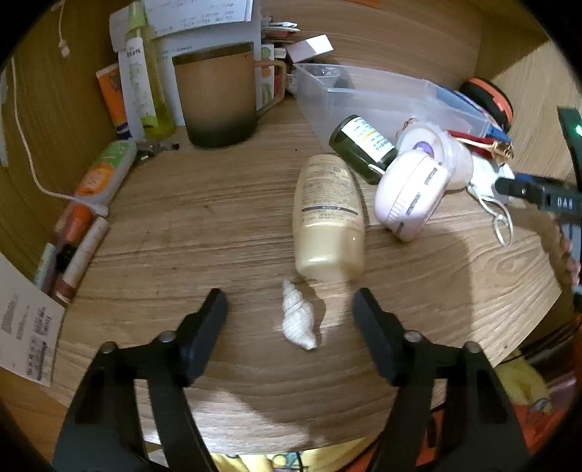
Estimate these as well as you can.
> If this photo were flipped upside down, would the brown mug appear above the cream bottle at 329,217?
no
> Scanning upward from the bottom edge of the image, which of the cream bottle at 329,217 or the dark green bottle at 359,145 do you hit last?
the dark green bottle
> If a sheet slid horizontally across the camera's lens and covered the brown mug before the dark green bottle at 359,145, which side did it come in from, left or right?
left
> To slide the dark green bottle at 359,145 toward the brown mug, which way should I push it, left or right, from the camera's view?
left
> If an object at the centre and the pale jar were listed from left to right, would the pale jar be listed after or before the centre object?
after
